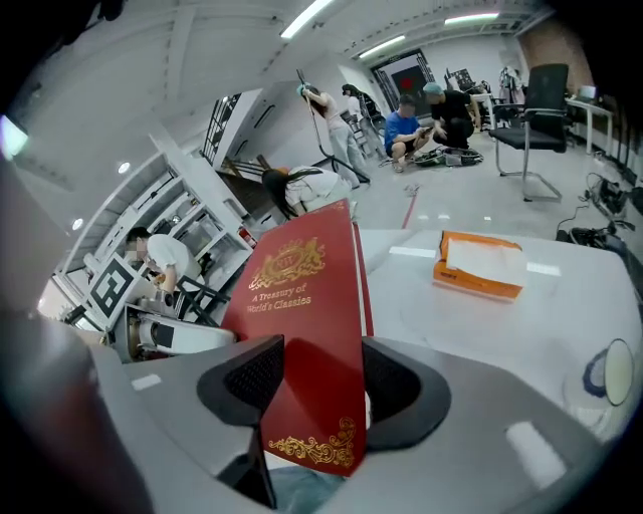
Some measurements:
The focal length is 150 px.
Q1. closest to cam between the point at (x=326, y=292) and the point at (x=298, y=226)? Reply in plain English.
A1. Of the point at (x=326, y=292) and the point at (x=298, y=226), nearest the camera position is the point at (x=326, y=292).

Q2. What depth would a depth sensor at the camera report for the point at (x=342, y=330)? Reply in plain English.
A2. The picture puts the point at (x=342, y=330) at a depth of 10.5 cm.

Q3. depth of the point at (x=272, y=310)
Reply in plain English.
A3. Relative to the camera, the point at (x=272, y=310) sits at a depth of 13.3 cm.

Q4. Estimate the distance from the camera to the point at (x=304, y=229). Reply in plain English.
A4. Relative to the camera, the point at (x=304, y=229) sits at a depth of 17.7 cm.

Q5. distance from camera to the point at (x=199, y=253)? Reply in plain English.
A5. From the lens, the point at (x=199, y=253) is about 145.8 cm away.

